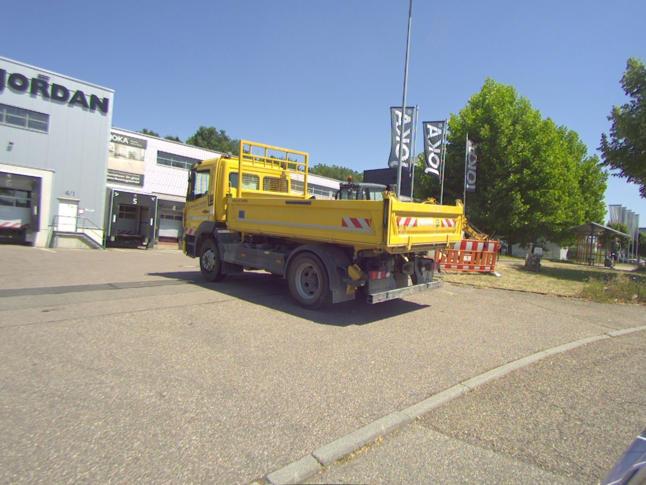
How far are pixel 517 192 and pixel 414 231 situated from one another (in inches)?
734

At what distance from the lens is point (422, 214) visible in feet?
20.8

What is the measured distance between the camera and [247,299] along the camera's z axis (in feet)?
23.7

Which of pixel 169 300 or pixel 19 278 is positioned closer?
pixel 169 300

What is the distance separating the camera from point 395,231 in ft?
19.7

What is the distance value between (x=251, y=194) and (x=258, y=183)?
11.4 inches

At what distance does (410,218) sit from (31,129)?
29.5m

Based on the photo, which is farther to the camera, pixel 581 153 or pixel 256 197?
pixel 581 153

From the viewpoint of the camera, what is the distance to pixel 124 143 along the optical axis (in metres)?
34.7

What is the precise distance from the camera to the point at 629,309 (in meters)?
8.13

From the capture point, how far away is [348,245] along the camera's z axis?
23.2 ft

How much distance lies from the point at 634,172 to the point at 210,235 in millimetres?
14488

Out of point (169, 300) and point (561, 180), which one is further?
point (561, 180)

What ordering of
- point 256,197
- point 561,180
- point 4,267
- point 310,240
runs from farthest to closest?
point 561,180
point 4,267
point 256,197
point 310,240

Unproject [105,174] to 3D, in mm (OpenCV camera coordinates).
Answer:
(-18286, -5506, 33859)

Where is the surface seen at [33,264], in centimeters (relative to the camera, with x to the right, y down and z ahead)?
(-795, 59, 1113)

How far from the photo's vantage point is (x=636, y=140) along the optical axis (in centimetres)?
1477

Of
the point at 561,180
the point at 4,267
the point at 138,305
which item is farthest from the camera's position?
the point at 561,180

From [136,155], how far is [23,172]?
10580 millimetres

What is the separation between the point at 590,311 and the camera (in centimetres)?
779

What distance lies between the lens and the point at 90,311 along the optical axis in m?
5.87

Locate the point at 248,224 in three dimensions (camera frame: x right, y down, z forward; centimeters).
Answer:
(-147, -34, 791)

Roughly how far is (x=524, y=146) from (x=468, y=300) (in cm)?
1854
